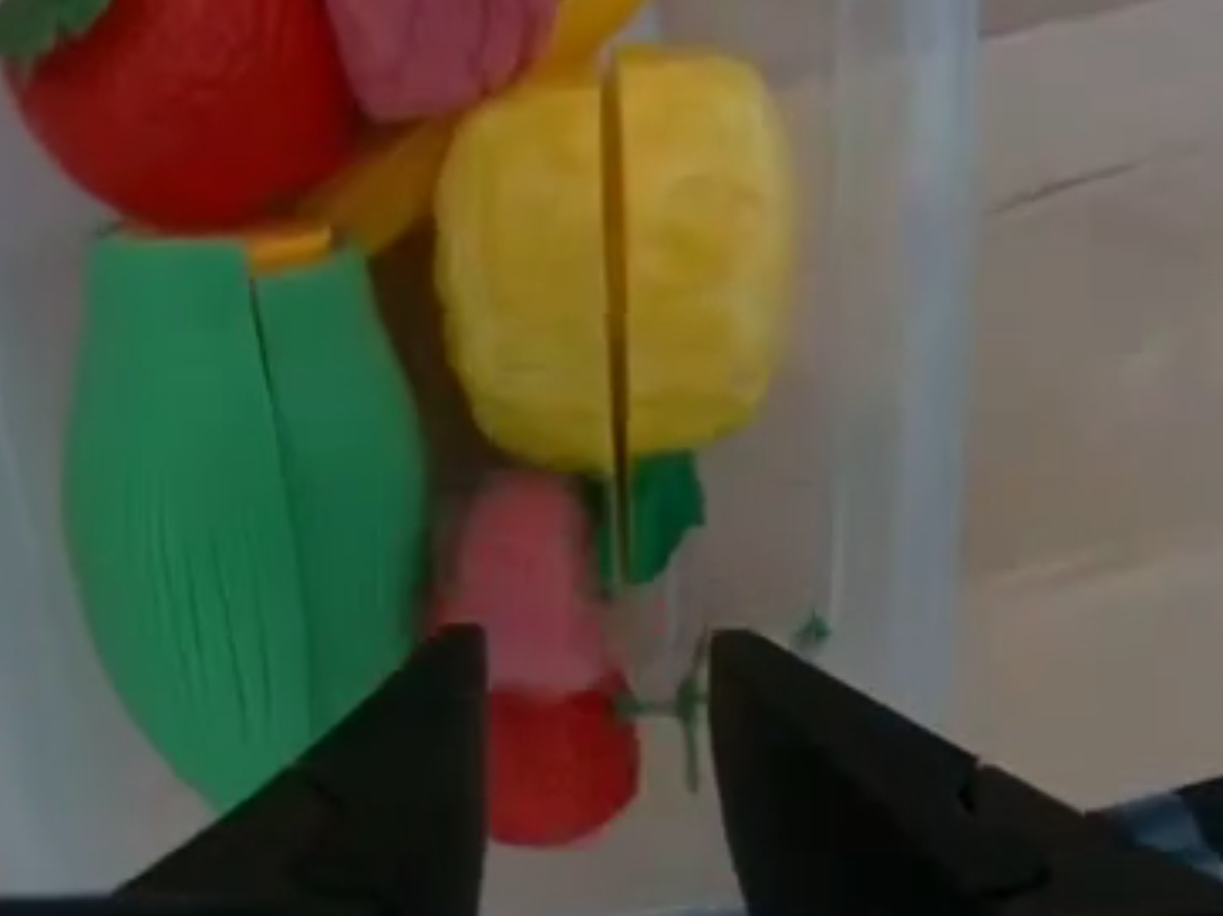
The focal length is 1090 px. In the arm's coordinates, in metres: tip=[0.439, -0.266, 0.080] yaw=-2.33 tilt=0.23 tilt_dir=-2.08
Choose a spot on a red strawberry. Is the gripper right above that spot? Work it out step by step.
Red strawberry: pixel (564, 742)
Spot straight below the gripper: (505, 548)
Offset right in the image ≈ 0.008 m
Offset up in the image ≈ -0.028 m
Image right, in the arm's axes = (cos(yaw), sin(yaw)) = (cos(-2.33), sin(-2.33)) = (-0.688, -0.725)
Image up, in the arm's axes = (-sin(yaw), cos(yaw)) = (0.725, -0.688)
Move = offset right × image right + offset up × image up = 0.008 × (-0.688, -0.725) + (-0.028) × (0.725, -0.688) = (-0.026, 0.013) m
Goal = tip + move = (0.439, -0.266) + (-0.026, 0.013) = (0.413, -0.253) m
Distance to move = √((-0.026)² + 0.013²) = 0.029 m
Lined up (within 0.02 m)? 0.029 ≥ 0.02, so no
